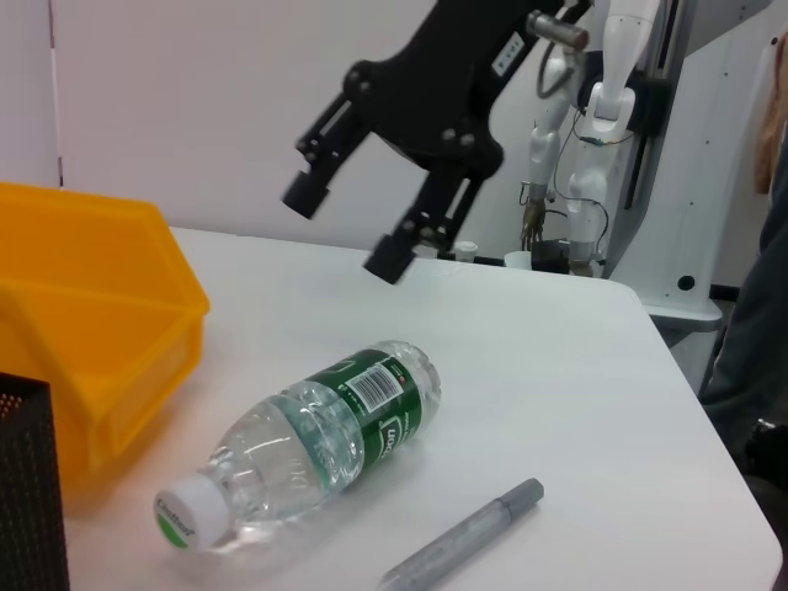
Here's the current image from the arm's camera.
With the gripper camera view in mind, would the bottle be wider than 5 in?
no

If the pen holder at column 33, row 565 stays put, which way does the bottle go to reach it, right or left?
left

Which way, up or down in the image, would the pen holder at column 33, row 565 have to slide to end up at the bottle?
up

